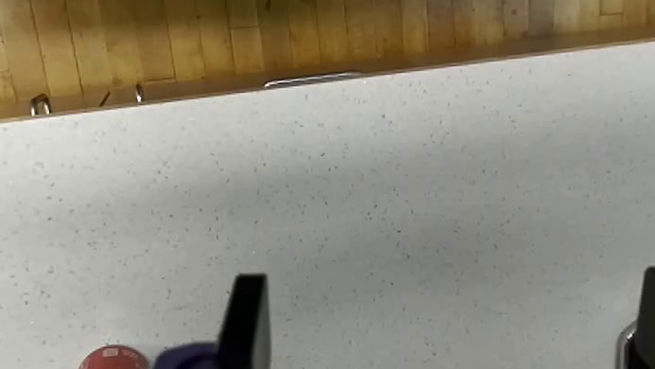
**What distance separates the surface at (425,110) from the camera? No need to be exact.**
The surface at (425,110) sits about 54cm away.

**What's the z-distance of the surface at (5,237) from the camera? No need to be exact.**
Looks like 48cm.

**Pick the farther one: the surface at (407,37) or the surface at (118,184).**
It would be the surface at (407,37).

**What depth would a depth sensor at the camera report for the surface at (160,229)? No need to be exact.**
Somewhere near 51cm.

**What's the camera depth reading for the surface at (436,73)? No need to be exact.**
Roughly 54cm from the viewpoint.

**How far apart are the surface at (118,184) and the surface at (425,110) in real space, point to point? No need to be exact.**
Estimated: 24cm.

